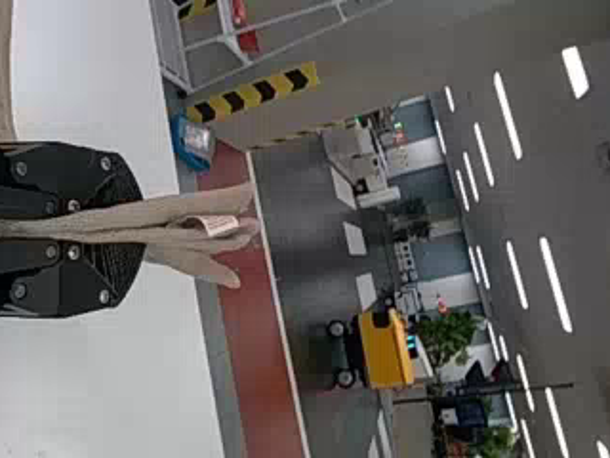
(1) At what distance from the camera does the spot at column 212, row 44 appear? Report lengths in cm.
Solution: 230.9 cm.
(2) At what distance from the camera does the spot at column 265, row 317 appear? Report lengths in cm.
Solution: 314.9 cm.
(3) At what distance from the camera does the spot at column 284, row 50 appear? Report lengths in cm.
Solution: 218.5 cm.
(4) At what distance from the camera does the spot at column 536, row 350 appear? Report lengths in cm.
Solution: 796.9 cm.
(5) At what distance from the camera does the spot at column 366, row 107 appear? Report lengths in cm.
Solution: 275.2 cm.
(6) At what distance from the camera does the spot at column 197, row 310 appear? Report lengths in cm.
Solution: 55.6 cm.
